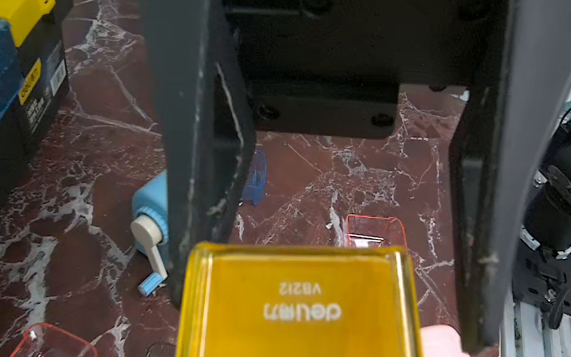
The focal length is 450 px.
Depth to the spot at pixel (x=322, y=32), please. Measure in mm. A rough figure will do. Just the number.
136
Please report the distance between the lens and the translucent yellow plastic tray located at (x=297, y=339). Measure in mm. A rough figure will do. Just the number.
84
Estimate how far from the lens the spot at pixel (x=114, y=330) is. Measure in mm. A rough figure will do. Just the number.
377
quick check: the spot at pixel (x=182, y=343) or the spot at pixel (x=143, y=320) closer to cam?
spot at pixel (x=182, y=343)
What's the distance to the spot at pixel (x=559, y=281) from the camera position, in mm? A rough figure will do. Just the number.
481
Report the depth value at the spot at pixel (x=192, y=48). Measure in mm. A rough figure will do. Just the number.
116
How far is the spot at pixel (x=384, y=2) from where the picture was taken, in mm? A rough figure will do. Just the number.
122
